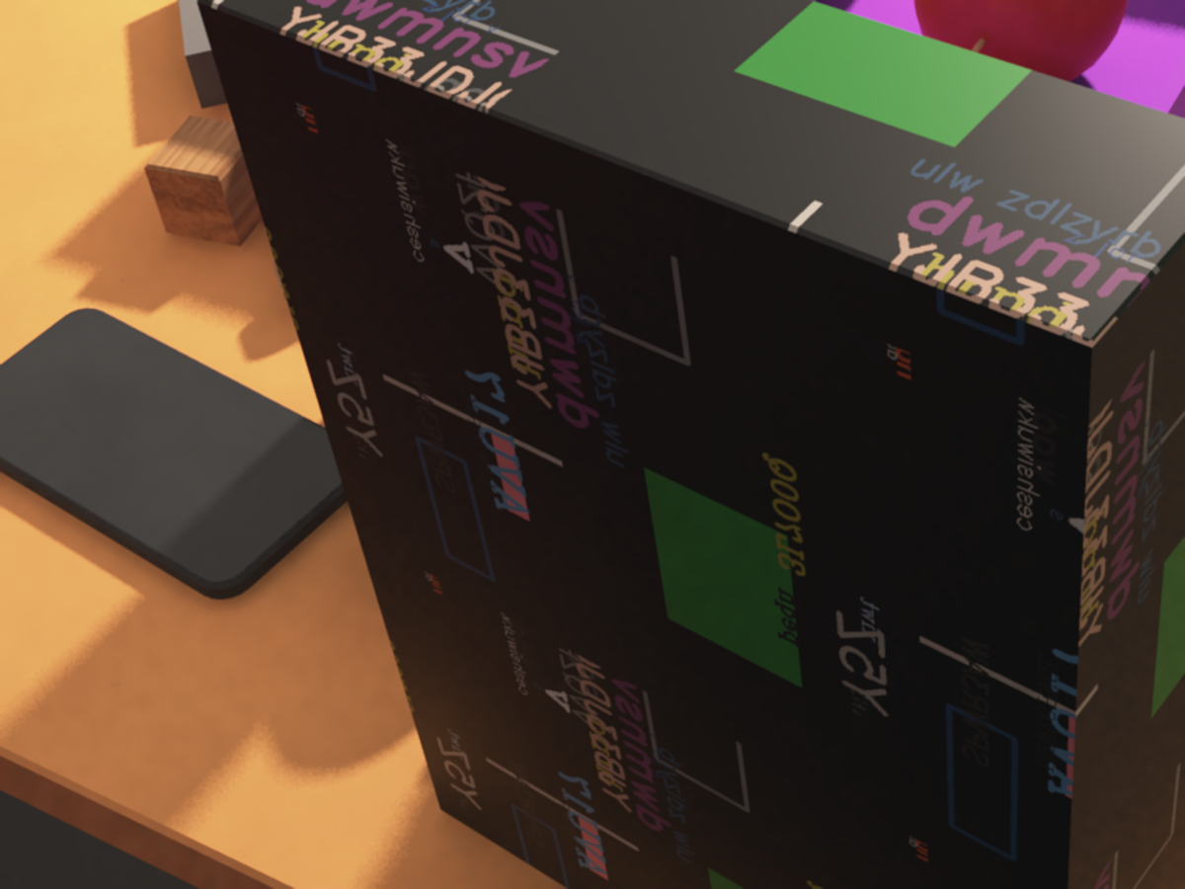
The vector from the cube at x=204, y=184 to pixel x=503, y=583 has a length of 36 centimetres.
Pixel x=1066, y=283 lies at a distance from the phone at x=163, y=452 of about 47 centimetres.
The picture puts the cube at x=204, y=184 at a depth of 83 centimetres.
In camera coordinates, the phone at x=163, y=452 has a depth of 76 centimetres.
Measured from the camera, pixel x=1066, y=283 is 34 centimetres away.
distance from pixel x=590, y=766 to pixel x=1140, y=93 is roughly 42 centimetres
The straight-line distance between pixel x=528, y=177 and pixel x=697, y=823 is 20 centimetres.
